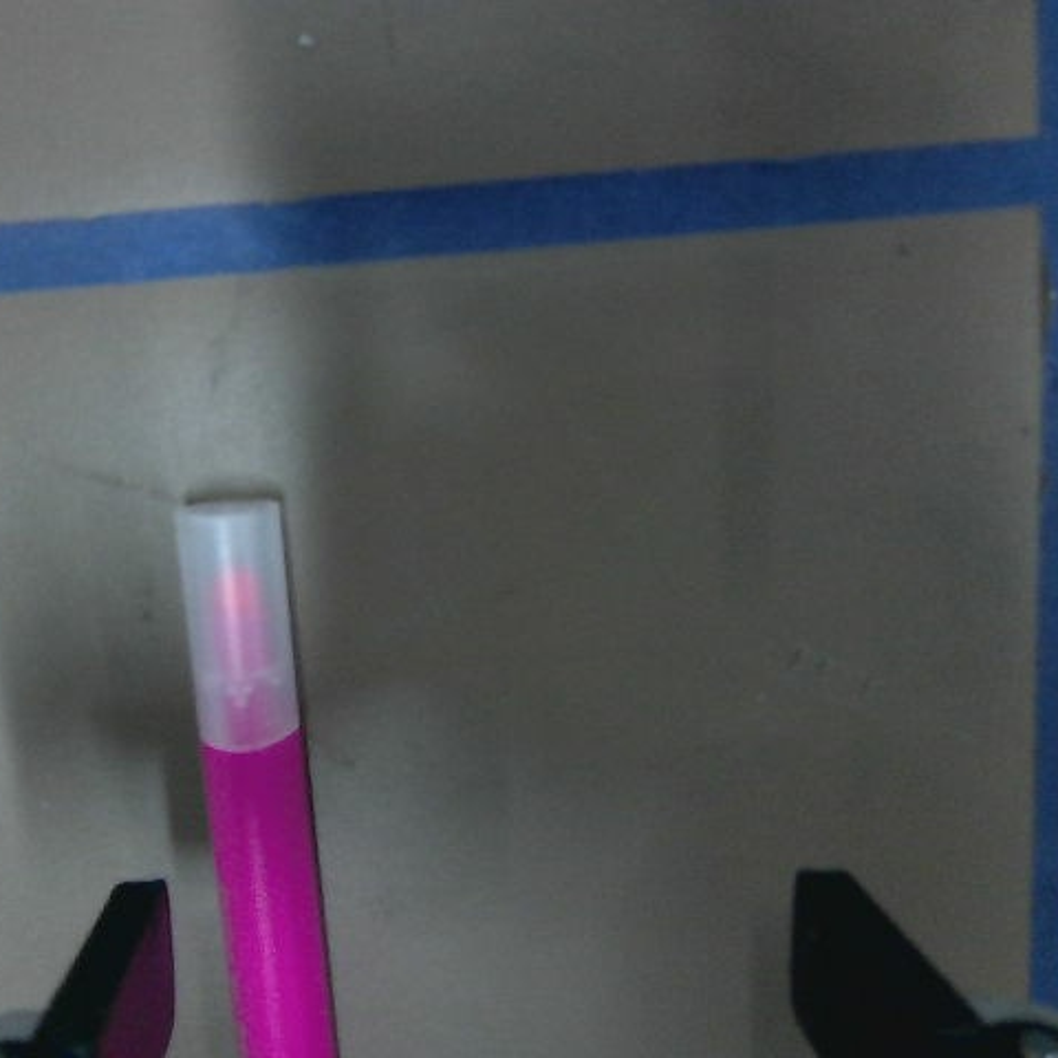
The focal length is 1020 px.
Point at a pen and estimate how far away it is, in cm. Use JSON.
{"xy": [230, 541], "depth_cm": 15.4}
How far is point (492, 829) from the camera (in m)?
0.170
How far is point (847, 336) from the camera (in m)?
0.158
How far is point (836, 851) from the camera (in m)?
0.173
